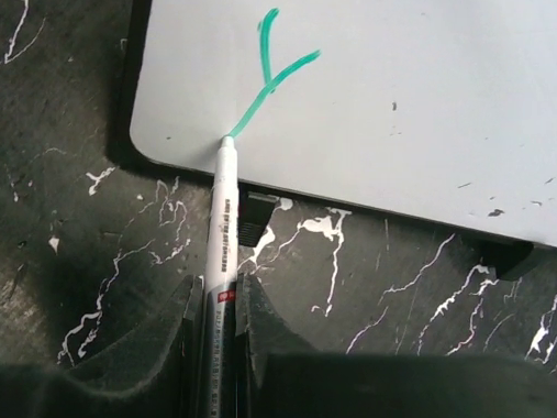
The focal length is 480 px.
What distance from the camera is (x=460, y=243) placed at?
11.19 inches

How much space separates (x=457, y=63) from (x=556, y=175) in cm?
8.7

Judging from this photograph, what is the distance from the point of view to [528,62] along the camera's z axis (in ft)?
0.563

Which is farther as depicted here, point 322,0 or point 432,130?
point 432,130

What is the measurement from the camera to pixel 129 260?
217 millimetres

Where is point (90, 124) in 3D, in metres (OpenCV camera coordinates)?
(-0.085, -0.038, 0.211)

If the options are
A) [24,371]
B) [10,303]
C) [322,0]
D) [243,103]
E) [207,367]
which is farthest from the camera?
[10,303]

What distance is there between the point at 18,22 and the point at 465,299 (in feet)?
0.896

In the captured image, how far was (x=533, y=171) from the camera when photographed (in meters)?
0.217

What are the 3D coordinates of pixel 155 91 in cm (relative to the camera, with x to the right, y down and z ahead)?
(-4.4, -4.1, 16.7)

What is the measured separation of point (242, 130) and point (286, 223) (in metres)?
0.073

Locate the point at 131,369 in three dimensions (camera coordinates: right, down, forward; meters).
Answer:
(-0.025, 0.027, 0.077)

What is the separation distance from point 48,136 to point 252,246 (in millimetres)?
107

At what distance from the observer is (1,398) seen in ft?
0.099

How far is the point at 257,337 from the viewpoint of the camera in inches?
3.73

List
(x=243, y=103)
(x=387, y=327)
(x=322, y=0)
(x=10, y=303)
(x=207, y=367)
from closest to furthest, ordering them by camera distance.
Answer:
(x=207, y=367) < (x=322, y=0) < (x=243, y=103) < (x=10, y=303) < (x=387, y=327)

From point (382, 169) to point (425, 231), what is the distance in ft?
0.268

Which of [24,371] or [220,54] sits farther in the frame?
[220,54]

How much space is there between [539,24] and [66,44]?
0.185 metres

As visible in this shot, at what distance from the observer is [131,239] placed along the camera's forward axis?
217 millimetres

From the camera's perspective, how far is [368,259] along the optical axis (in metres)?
0.262

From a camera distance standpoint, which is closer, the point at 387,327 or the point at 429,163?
the point at 429,163

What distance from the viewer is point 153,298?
0.221 meters
